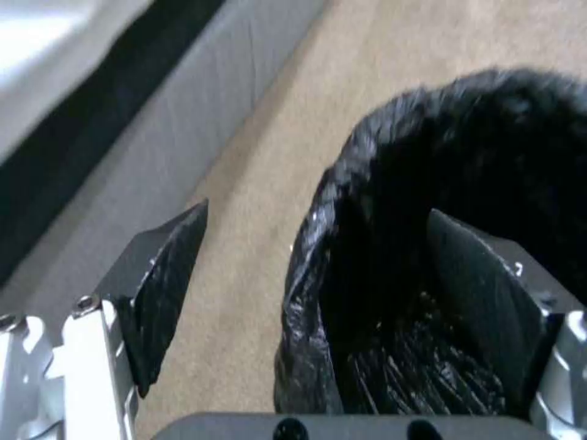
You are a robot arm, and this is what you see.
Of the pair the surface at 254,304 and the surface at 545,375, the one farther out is the surface at 254,304.
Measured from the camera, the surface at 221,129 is 0.532 meters away.
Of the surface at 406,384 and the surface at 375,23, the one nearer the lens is the surface at 406,384.
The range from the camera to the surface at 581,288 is 0.224 meters.
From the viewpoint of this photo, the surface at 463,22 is 0.685 meters away.
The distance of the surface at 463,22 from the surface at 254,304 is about 0.677 meters.
